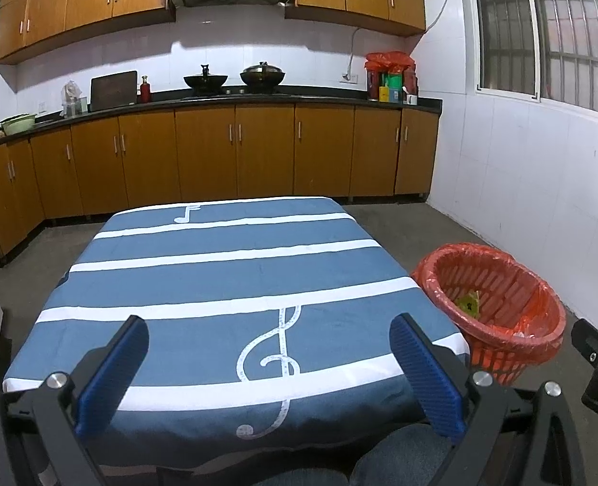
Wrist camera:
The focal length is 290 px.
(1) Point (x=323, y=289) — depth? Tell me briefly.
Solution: It's about 0.39m away.
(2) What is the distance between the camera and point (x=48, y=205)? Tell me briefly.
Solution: Around 1.54m.
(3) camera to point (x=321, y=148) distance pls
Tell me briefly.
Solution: 1.89m from the camera.
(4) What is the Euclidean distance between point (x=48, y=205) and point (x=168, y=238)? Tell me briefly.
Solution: About 1.90m.
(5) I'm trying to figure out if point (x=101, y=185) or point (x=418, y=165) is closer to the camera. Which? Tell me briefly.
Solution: Point (x=101, y=185).
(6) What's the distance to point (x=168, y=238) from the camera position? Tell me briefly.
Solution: Roughly 0.50m from the viewpoint.
